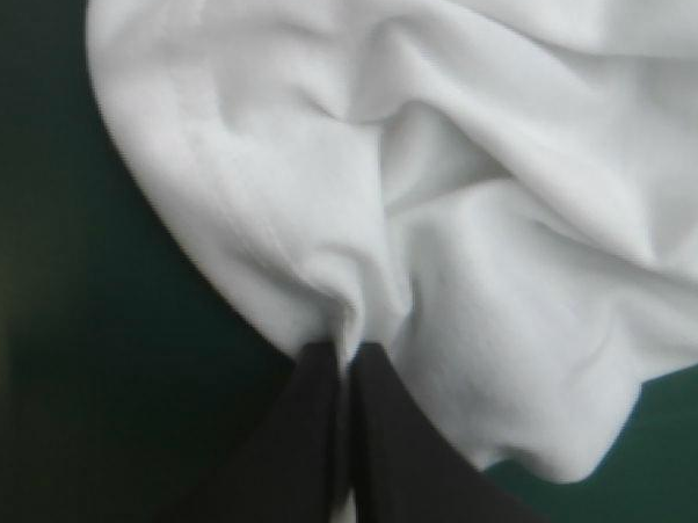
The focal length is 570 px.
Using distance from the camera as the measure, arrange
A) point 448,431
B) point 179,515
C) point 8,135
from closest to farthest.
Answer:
point 179,515 < point 8,135 < point 448,431

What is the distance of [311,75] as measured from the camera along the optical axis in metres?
0.101

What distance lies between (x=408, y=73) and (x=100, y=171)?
0.188 ft

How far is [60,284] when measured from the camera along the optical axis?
10.3cm

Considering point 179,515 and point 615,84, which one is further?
point 615,84

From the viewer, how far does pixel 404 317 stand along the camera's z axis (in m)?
0.116

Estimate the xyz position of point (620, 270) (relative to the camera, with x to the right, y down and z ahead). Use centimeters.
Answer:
(5.6, 0.2, 12.0)

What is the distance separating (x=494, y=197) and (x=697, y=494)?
94 millimetres

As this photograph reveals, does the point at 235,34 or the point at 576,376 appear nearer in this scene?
the point at 235,34

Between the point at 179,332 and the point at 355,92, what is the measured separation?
56 millimetres

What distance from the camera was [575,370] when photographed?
0.121 metres

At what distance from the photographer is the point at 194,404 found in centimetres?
11.3

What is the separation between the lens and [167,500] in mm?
117

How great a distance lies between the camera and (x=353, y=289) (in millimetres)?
110

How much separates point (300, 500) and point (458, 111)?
0.072 m

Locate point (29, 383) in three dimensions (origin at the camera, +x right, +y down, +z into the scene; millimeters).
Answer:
(-58, 22, 105)

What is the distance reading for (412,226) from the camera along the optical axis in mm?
112

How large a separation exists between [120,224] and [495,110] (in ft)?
0.237

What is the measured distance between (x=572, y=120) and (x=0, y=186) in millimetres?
105

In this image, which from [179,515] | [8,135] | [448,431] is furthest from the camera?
[448,431]

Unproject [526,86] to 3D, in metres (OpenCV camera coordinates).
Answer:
(0.034, -0.033, 0.108)

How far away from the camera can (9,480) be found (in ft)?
0.357
